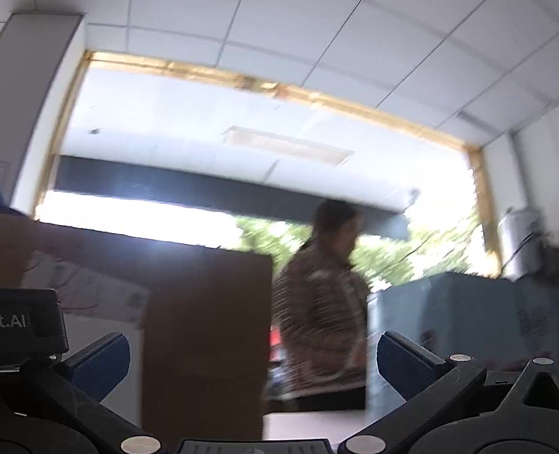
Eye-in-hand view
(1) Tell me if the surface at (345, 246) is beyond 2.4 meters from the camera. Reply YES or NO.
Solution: NO
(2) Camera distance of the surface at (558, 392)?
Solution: ~6.4 centimeters
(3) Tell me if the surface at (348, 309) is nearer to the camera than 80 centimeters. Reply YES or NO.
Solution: NO
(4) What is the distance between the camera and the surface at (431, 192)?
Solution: ~412.5 centimeters
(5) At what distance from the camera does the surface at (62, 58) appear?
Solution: ~173.4 centimeters
